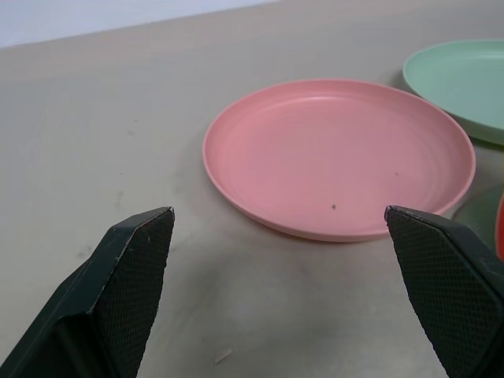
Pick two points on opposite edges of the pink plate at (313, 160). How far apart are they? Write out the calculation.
Actual size ≈ 18.2 cm
Endpoints: (203, 160), (475, 160)
Size in pixels = 475 - 203 = 272 px
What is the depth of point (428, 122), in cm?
25.0
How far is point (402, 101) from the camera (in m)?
0.270
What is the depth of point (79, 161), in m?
0.272
